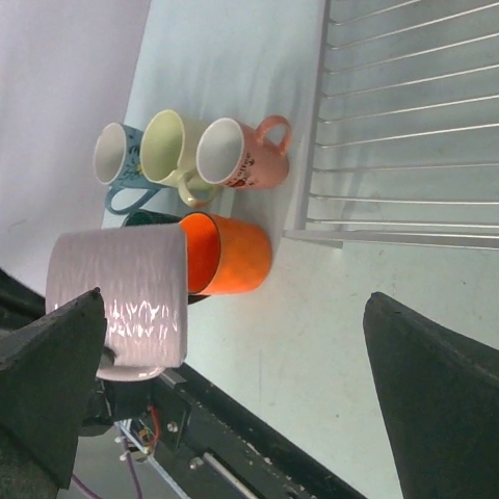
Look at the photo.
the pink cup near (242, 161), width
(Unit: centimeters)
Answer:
6.5 cm.
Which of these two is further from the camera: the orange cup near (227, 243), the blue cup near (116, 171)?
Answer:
The blue cup.
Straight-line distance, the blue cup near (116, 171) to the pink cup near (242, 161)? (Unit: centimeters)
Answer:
22.5 cm.
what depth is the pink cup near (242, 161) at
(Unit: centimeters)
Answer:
43.8 cm.
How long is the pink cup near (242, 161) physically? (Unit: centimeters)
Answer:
9.6 cm.
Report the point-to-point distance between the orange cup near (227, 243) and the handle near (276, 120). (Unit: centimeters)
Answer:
13.1 cm.
